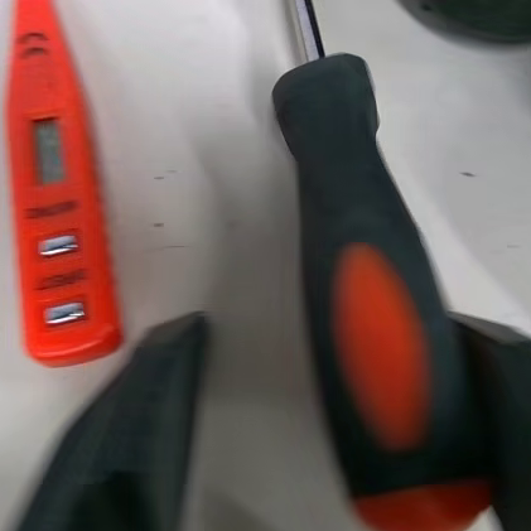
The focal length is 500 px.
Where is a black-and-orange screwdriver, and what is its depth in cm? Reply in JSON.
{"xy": [404, 419], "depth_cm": 7.5}
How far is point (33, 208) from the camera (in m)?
0.102
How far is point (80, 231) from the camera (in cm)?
10.0
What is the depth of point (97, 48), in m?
0.122
